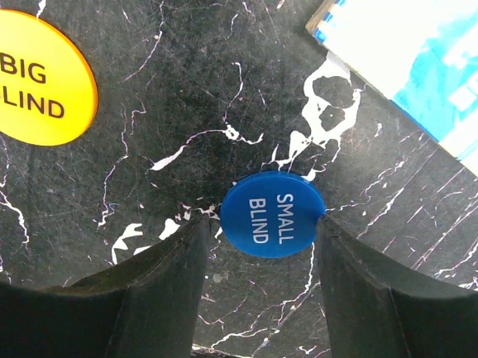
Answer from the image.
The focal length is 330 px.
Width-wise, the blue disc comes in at 5 centimeters.
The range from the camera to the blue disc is 15 centimeters.
